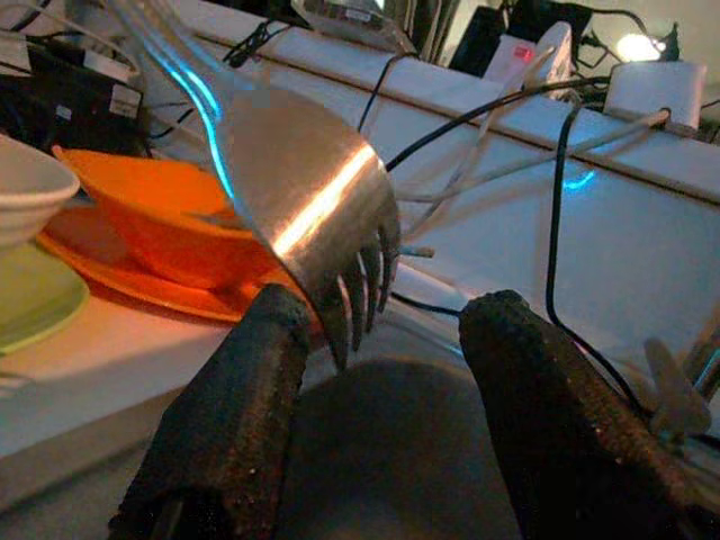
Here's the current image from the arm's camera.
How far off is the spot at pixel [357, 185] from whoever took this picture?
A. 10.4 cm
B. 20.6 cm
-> A
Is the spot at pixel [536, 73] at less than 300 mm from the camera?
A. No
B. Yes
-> A
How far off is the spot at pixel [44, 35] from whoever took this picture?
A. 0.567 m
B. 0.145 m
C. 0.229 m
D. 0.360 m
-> A
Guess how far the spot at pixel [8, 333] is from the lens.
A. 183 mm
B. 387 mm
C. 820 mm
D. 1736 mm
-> A
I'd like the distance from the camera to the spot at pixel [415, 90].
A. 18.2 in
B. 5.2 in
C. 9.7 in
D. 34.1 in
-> A
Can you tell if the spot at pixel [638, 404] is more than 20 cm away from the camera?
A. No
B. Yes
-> B
